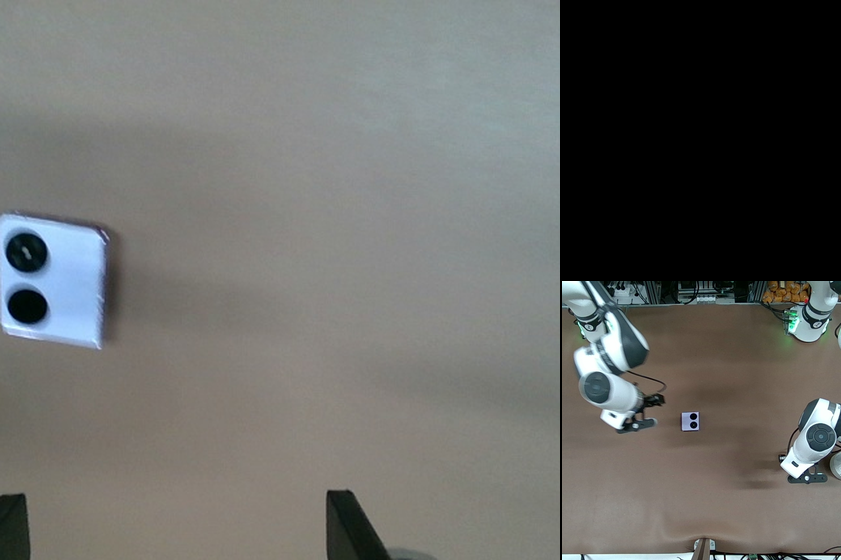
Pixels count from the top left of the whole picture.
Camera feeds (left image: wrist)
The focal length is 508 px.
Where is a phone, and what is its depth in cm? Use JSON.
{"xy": [55, 279], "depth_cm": 33.1}
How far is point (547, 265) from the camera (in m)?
0.298
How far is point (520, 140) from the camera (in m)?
0.277
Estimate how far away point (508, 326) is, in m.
0.315
